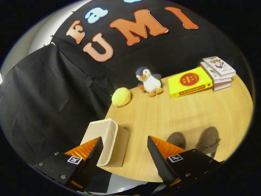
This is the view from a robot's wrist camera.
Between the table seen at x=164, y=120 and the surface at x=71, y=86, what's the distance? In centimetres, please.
approx. 110.8 cm

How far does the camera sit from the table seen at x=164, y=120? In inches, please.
approx. 14.4 in

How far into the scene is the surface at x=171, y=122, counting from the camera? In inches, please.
approx. 13.5 in

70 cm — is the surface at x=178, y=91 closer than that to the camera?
yes

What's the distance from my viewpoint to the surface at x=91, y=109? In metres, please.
approx. 1.102 m

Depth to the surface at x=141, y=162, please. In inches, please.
approx. 11.5 in

